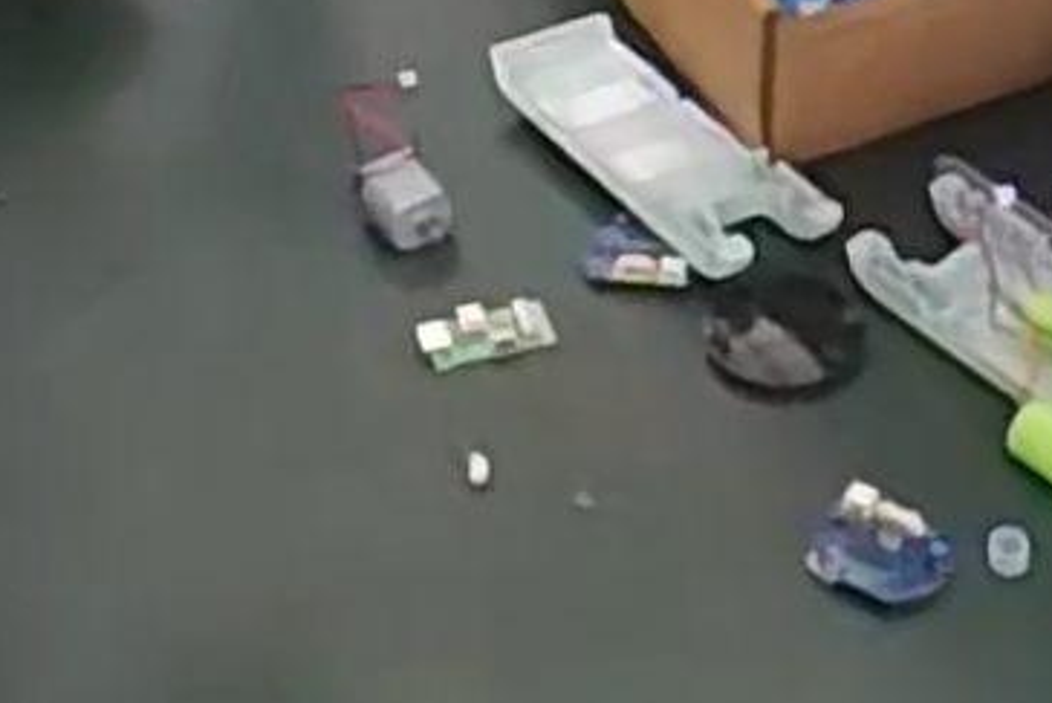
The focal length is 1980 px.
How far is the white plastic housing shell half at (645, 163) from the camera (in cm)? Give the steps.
Edge pixels: (548, 27), (817, 242)
Actual span ≈ 9.0 cm
Span in pixels = √((817 - 548)² + (242 - 27)²) = 344 px
Distance from the camera = focal length × actual span / span in pixels = 1980 × 9.0 / 344 = 51.8 cm
